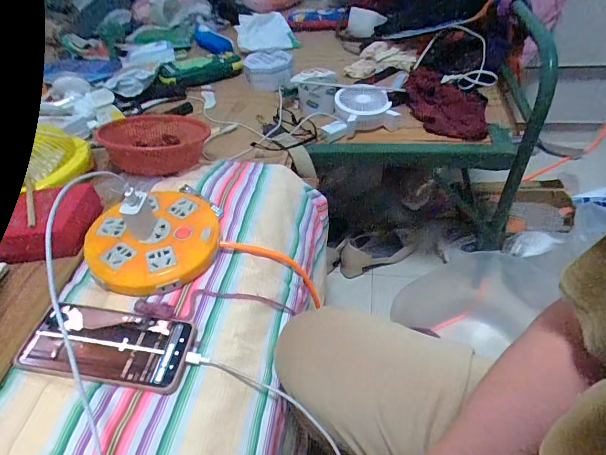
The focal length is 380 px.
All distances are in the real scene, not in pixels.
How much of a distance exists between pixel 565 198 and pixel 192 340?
115.8 centimetres

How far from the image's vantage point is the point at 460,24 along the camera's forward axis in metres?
0.90

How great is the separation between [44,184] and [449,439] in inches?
24.23

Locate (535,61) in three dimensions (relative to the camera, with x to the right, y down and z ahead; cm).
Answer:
(64.5, -46.2, 106.4)

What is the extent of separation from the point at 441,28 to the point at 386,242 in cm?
55.8

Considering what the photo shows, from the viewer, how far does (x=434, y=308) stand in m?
1.04

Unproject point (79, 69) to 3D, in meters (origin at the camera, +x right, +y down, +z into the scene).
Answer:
(-0.704, -0.497, 1.206)

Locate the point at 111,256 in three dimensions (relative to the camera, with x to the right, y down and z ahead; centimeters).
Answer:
(-23.2, 3.5, 46.4)

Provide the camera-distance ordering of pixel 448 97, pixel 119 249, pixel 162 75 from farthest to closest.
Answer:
pixel 162 75 → pixel 448 97 → pixel 119 249

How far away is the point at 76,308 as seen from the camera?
425 millimetres

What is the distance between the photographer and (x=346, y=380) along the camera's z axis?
376 millimetres

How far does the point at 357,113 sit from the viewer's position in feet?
2.68

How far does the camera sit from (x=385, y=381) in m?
0.37

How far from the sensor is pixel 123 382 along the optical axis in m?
0.38

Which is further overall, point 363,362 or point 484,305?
point 484,305

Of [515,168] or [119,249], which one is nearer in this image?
[119,249]

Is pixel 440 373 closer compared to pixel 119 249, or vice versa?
pixel 440 373

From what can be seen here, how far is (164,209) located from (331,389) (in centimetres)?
32.5

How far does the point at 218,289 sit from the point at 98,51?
51.07 inches

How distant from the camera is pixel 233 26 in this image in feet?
4.55

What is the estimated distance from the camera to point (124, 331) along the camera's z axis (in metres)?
0.41

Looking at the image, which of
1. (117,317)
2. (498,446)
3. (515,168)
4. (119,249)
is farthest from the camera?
(515,168)

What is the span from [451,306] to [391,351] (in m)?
0.72
